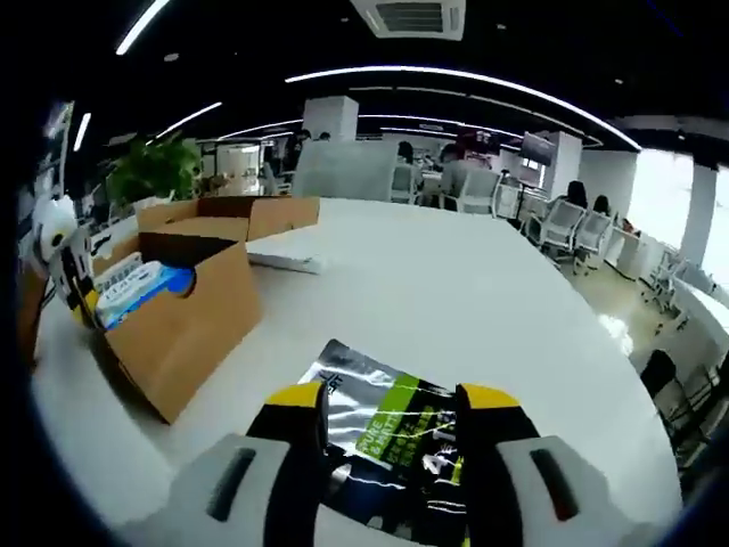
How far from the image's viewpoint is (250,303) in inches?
8.46

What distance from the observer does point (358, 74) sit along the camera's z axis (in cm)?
313.3

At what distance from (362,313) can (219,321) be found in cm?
15.2

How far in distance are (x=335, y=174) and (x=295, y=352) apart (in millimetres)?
903

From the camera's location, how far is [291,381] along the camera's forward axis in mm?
173

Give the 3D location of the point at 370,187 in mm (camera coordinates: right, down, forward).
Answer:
(-50, -369, 922)

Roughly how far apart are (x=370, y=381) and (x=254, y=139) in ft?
20.397

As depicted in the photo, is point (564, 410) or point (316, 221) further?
point (316, 221)

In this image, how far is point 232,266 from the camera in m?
0.183

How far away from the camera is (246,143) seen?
14.311ft

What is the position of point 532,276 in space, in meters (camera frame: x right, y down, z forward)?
(0.275, -0.004, 0.381)

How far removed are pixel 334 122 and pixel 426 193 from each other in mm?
3188

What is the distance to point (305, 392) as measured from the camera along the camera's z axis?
0.092 meters

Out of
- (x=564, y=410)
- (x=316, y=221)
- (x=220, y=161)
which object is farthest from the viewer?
(x=220, y=161)

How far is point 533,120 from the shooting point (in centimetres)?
361.3

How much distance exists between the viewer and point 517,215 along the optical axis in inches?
116.34

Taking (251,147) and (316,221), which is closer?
(316,221)

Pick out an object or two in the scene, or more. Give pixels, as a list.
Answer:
- blue pack (137, 291)
- box (171, 308)
